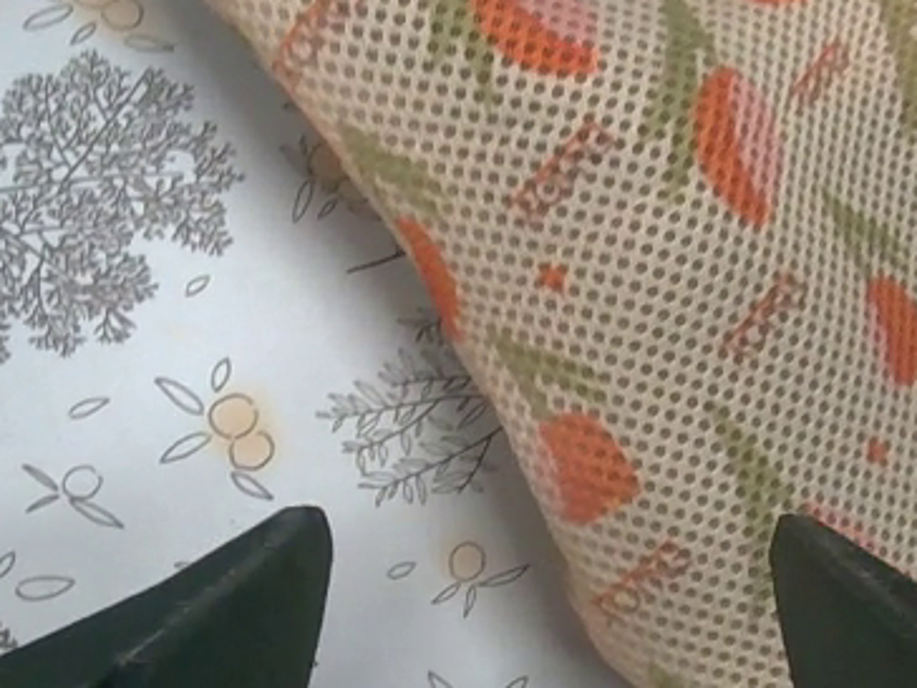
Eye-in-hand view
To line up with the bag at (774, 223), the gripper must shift right.
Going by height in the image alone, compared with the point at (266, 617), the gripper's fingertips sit higher.
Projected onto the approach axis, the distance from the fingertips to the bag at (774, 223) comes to 0.071 meters.
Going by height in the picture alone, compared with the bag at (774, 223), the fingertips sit lower.
